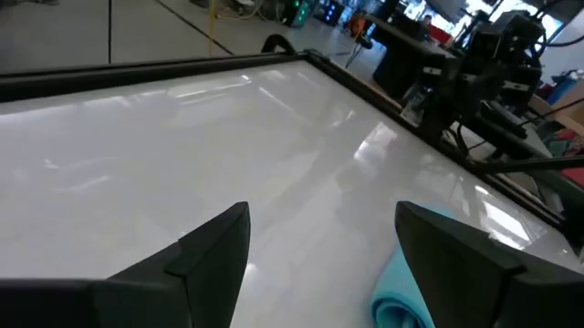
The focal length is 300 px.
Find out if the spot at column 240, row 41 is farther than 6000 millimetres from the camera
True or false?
False.
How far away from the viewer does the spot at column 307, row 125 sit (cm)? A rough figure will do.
About 52 centimetres.
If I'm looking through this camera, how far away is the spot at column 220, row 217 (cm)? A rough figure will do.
About 9 centimetres.
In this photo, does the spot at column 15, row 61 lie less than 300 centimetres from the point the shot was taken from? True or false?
True.
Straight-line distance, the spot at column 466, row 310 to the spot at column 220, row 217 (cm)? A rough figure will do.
About 7 centimetres.
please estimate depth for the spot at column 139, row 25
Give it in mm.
About 2286 millimetres.
